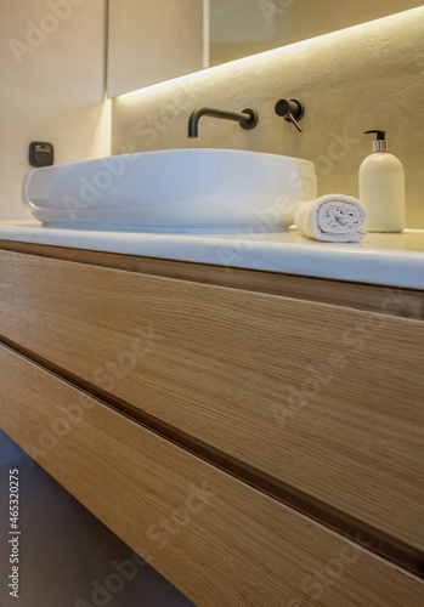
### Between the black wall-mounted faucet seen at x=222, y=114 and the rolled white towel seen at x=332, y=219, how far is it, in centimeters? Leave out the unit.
62.6

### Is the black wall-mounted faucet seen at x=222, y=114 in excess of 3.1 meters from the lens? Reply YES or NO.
NO

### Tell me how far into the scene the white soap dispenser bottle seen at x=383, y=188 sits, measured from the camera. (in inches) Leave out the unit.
50.4

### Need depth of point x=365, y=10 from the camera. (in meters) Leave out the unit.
1.384

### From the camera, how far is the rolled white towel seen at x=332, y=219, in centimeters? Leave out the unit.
99.0

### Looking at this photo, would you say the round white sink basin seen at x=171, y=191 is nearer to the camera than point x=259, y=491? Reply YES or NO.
NO

